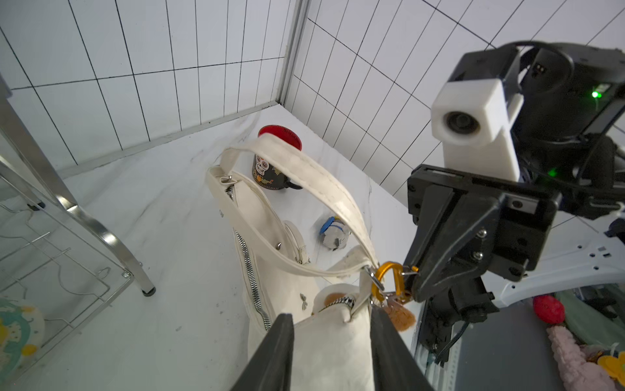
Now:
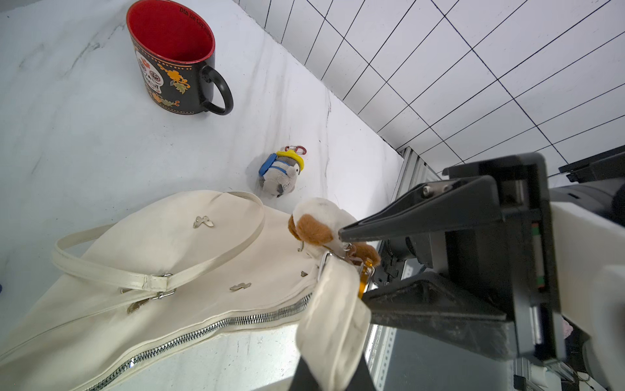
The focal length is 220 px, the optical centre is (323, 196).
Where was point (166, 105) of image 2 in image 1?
[263, 183]
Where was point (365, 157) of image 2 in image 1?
[402, 228]
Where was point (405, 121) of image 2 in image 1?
hidden
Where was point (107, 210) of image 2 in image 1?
[221, 246]
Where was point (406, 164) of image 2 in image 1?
hidden
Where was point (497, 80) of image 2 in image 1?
hidden
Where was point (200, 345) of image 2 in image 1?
hidden
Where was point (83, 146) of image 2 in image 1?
[214, 204]
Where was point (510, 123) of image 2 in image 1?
hidden
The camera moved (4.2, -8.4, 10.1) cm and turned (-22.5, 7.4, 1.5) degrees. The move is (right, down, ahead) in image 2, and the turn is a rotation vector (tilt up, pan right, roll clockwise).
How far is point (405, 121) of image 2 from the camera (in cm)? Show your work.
In image 1: hidden, so can't triangulate
Depth by eye ≈ 59.7 cm
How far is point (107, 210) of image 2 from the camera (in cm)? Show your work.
In image 1: (221, 246)
Lens distortion: small
Corrected for the turn = (221, 246) rotated by (22.5, -7.4, -1.5) degrees = (186, 162)
Shift in x = 186 - 107 = 79 px
Pixels from centre = 186 - 323 = -137 px
Depth = (focal length * move right - pixels from centre * move ahead) / shift = (220 * 4.2 - (-137) * 10.1) / 79 = (924 - (-1383.7)) / 79 = 2307.7 / 79 = 29.2 cm
